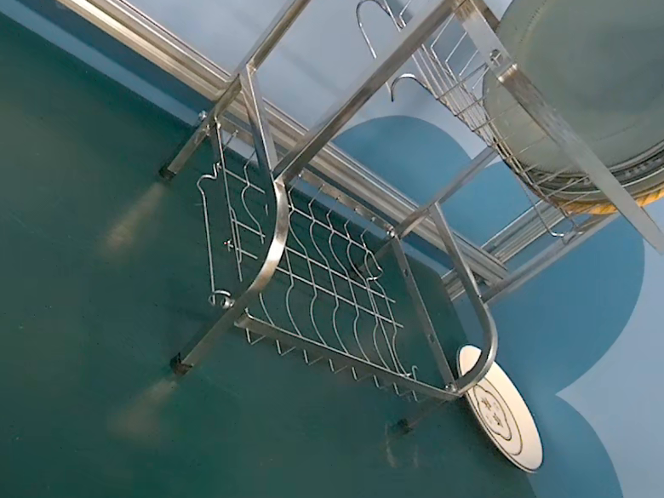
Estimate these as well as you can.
the spot at column 568, row 32 or the spot at column 278, row 215 in front ... The spot at column 278, row 215
nearest to cam (the spot at column 593, row 332|the spot at column 298, row 80) ... The spot at column 298, row 80
the spot at column 551, row 443 distance to camera ... 0.902m
estimated 3D distance, the spot at column 568, row 32 to the spot at column 551, row 443 ... 0.612m
